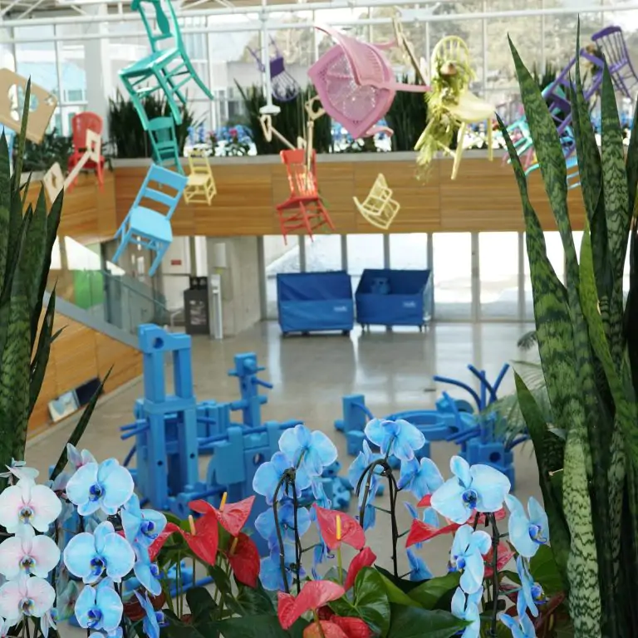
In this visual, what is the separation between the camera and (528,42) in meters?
15.3

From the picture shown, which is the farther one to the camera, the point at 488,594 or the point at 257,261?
the point at 257,261

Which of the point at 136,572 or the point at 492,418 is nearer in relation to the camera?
the point at 136,572

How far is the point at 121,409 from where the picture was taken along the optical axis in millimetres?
11688

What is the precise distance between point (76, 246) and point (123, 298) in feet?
3.17

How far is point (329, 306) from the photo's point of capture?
15.1m

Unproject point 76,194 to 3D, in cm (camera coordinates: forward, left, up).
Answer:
(1327, 298, 152)

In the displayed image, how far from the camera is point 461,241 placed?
1594 cm

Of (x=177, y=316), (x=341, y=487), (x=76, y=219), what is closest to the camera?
(x=341, y=487)

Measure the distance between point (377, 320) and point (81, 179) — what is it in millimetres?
4490

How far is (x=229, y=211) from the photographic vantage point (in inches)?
572

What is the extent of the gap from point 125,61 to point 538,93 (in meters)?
15.6

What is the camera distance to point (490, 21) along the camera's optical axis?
50.4ft

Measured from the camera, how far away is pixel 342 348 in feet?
47.2

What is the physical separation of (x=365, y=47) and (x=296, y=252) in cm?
989

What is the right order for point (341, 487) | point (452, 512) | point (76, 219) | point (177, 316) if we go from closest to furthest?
1. point (452, 512)
2. point (341, 487)
3. point (76, 219)
4. point (177, 316)

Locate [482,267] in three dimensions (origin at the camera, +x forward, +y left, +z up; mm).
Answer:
(15914, -2402, 752)

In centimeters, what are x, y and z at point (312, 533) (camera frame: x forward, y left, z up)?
(801, 5, -159)

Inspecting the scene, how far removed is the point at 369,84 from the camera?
270 inches

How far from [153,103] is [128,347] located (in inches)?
148

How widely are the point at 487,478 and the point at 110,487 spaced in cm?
48

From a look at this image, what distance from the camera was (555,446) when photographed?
1.54m

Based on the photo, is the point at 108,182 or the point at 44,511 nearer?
the point at 44,511
